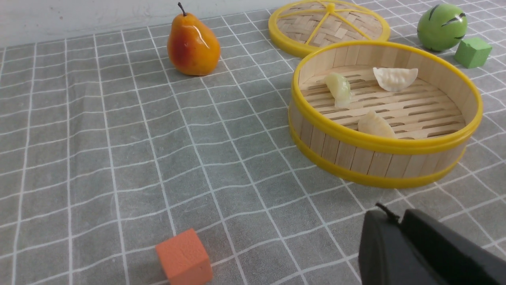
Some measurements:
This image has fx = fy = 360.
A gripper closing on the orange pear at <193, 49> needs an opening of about eight centimetres.
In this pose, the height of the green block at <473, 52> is four centimetres.
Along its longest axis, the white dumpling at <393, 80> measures five centimetres.
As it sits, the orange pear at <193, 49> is nine centimetres tall.
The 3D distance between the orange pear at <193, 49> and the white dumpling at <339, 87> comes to twenty-one centimetres.
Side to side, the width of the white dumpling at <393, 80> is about three centimetres.
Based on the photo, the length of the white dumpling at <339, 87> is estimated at five centimetres.
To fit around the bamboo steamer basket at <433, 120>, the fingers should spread nineteen centimetres.
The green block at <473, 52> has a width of five centimetres.
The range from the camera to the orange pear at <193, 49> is fifty-one centimetres.
